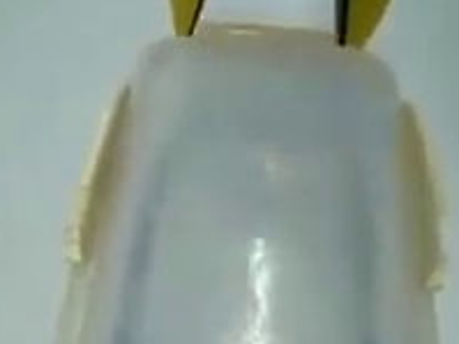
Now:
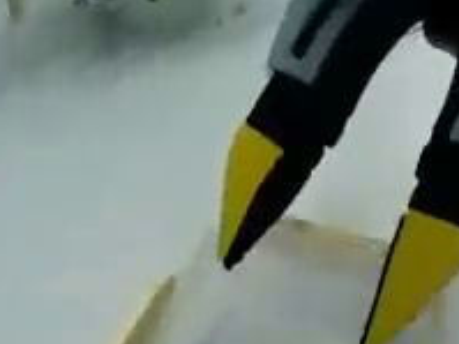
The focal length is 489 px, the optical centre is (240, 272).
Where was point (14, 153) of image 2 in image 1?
out of view
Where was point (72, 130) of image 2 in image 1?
out of view
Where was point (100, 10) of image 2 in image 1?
out of view
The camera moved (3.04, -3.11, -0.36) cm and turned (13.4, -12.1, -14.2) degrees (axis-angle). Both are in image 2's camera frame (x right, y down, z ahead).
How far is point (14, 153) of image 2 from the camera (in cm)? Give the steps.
Match in image 1: out of view, so can't triangulate
Depth by eye: about 39.4 cm
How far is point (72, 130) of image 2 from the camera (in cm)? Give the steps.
Match in image 1: out of view, so can't triangulate
Depth by eye: about 41.2 cm
